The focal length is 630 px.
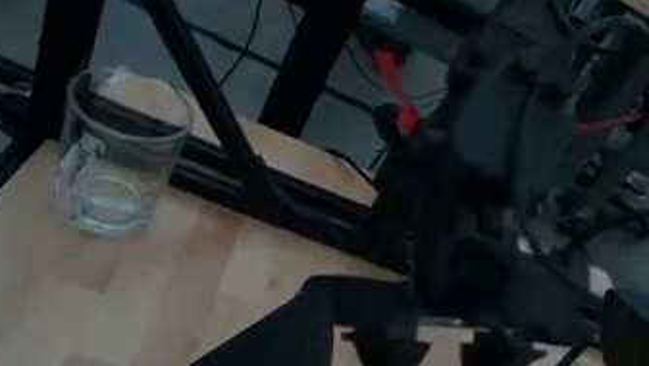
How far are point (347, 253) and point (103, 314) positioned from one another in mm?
273

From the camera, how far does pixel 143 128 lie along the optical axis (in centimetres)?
59.9

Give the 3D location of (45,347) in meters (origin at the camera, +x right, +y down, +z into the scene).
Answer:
(-0.203, 0.122, 0.485)

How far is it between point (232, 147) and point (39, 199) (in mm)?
179

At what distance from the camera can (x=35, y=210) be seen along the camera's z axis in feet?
1.92

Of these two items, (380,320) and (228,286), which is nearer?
(380,320)

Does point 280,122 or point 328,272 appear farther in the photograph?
point 280,122

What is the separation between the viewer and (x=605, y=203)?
8.622ft

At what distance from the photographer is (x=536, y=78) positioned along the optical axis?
0.32 meters

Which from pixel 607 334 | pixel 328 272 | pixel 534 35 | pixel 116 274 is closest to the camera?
pixel 607 334

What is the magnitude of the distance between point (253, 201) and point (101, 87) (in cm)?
18.7

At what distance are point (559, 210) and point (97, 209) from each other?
2.50 metres

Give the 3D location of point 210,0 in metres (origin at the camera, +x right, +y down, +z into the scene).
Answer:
(-0.478, -0.785, 2.834)

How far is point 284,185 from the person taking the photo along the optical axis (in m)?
0.72

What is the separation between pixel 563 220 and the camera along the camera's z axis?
105.99 inches

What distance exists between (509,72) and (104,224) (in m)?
0.40

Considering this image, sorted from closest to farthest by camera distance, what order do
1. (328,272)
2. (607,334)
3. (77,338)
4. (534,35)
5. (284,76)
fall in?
1. (607,334)
2. (534,35)
3. (77,338)
4. (328,272)
5. (284,76)

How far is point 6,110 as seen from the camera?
648mm

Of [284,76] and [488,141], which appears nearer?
[488,141]

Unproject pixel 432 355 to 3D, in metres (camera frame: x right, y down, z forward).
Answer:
(0.112, 0.178, 0.632)

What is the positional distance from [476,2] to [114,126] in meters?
0.60

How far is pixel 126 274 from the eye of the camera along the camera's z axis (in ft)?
1.86

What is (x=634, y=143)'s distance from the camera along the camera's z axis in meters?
2.45
